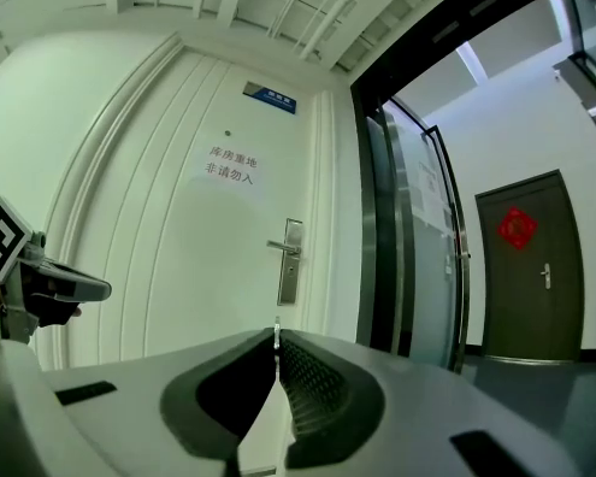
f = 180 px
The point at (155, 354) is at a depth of 406 millimetres.
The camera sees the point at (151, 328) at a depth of 419 millimetres.
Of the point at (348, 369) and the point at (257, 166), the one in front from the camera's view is the point at (348, 369).
